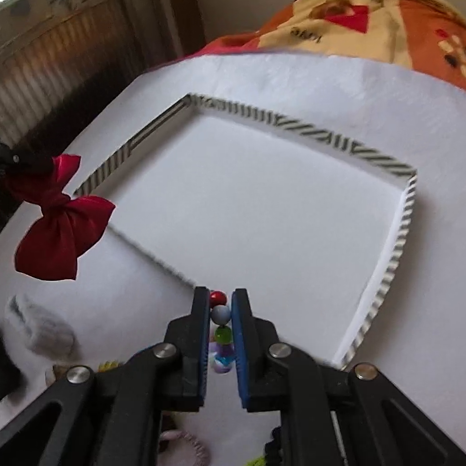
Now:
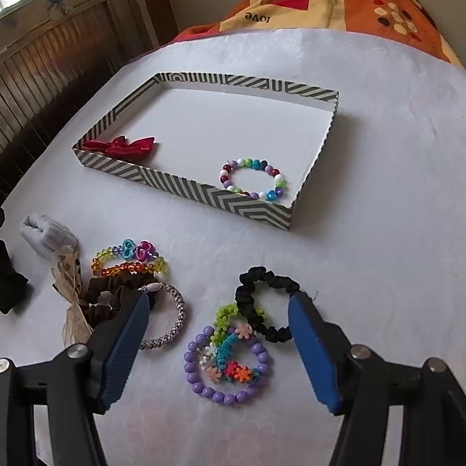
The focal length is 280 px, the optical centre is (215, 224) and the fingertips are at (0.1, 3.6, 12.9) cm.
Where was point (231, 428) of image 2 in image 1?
out of view
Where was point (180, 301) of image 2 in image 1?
[200, 450]
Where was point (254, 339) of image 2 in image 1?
out of view
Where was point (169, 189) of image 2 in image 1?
[192, 286]
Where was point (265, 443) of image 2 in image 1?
out of view
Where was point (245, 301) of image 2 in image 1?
[277, 464]
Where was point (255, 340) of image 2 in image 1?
out of view
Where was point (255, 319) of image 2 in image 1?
out of view
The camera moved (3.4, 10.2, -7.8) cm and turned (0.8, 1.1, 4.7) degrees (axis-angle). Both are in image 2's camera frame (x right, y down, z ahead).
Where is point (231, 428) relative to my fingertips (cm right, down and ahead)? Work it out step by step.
In image 1: out of view, so can't triangulate
Depth by eye ≈ 17.2 cm
Right of the camera ≈ 1.2 cm
Down from the camera ≈ 15.7 cm
Offset = (right, down, depth) − fingertips = (1.2, 15.7, 17.2) − (0.1, 3.6, 12.9) = (1.1, 12.1, 4.3) cm
Would the fingertips close on that exact spot? no
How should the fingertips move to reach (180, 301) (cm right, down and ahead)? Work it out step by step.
In image 1: (200, 450)
Lens distortion: too large to triangulate
Depth by eye ≈ 23.1 cm
Right of the camera ≈ -3.1 cm
Down from the camera ≈ 6.6 cm
Offset = (right, down, depth) − fingertips = (-3.1, 6.6, 23.1) − (0.1, 3.6, 12.9) = (-3.2, 3.0, 10.2) cm
Would the fingertips close on that exact spot? no
